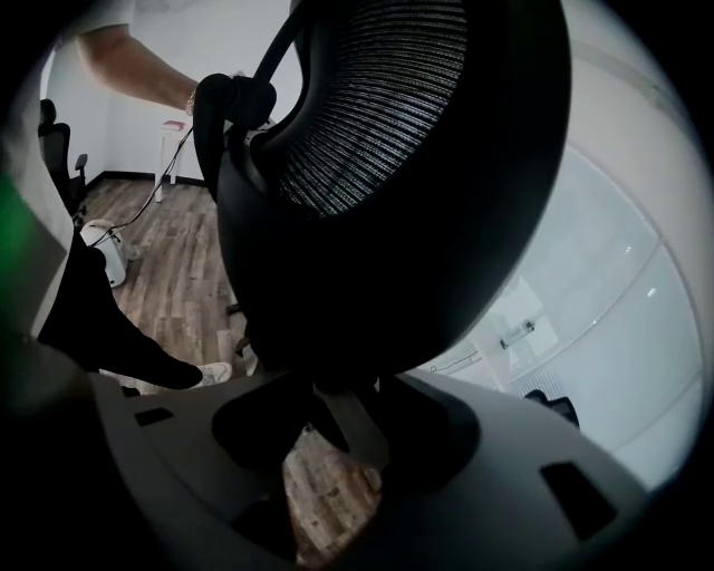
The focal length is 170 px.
> I want to know how far the point at (490, 313) is from the camera. Give it in m. Return JSON.
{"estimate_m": 1.02}
> Camera-to-point at (489, 364) range? Give it in m. Return JSON.
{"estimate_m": 0.81}
> Give me the depth of the point at (203, 325). Give it in m. Return JSON.
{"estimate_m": 0.83}
> need distance the point at (498, 305) to the point at (489, 364)
Give it in m. Return JSON.
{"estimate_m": 0.43}
